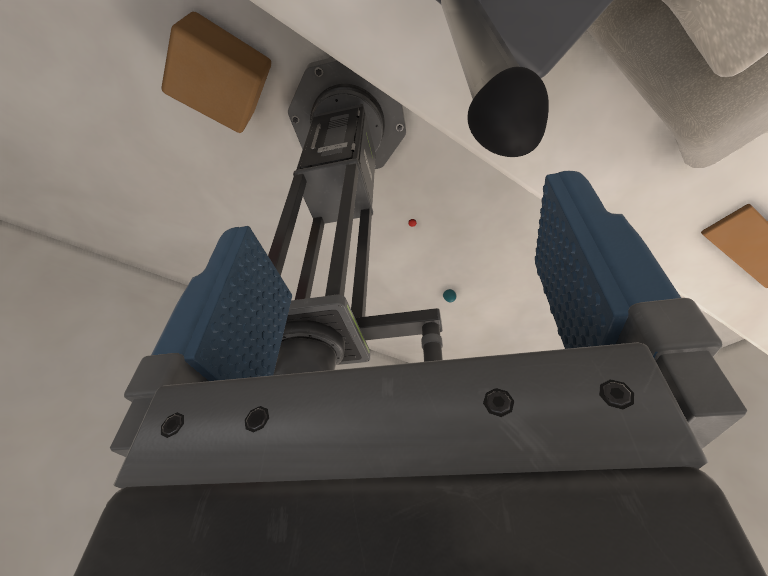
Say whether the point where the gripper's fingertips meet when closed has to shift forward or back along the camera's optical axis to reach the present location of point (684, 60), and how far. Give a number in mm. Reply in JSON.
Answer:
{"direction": "forward", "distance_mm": 271}

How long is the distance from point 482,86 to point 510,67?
0.01 metres

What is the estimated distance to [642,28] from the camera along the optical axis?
0.41 meters

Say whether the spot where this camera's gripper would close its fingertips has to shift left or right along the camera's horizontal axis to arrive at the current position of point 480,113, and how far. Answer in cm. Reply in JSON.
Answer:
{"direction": "right", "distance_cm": 3.6}

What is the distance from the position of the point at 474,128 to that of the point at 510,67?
3.5 cm

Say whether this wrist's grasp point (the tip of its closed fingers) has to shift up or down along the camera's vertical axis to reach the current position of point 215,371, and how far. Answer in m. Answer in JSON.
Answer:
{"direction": "down", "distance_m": 0.038}

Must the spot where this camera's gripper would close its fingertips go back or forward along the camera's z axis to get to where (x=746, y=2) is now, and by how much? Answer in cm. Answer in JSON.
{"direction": "forward", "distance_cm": 17.6}

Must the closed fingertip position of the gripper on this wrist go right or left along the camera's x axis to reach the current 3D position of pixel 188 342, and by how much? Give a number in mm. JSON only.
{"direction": "left", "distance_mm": 55}

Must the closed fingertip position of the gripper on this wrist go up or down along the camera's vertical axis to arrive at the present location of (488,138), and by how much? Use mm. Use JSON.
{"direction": "up", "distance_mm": 50}

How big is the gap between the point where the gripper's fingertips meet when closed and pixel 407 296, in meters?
1.86

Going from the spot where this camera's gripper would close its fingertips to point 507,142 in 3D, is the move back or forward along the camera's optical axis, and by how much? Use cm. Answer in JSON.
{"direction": "forward", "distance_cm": 2.6}

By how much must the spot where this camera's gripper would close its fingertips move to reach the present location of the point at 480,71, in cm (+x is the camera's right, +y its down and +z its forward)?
(4.2, -9.0, 5.0)

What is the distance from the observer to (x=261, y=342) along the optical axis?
12.2cm

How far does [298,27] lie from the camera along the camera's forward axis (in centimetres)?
46.8

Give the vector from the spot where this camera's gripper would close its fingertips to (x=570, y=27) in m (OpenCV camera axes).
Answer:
(0.170, -0.229, 0.215)

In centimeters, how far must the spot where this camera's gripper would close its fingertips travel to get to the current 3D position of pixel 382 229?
153.1

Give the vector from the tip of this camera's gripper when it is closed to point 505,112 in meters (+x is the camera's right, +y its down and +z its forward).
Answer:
(0.045, -0.056, 0.019)

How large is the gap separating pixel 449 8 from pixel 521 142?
0.18 meters

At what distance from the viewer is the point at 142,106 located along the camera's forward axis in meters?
1.25

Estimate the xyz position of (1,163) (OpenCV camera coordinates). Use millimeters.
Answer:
(-1484, -483, 1429)
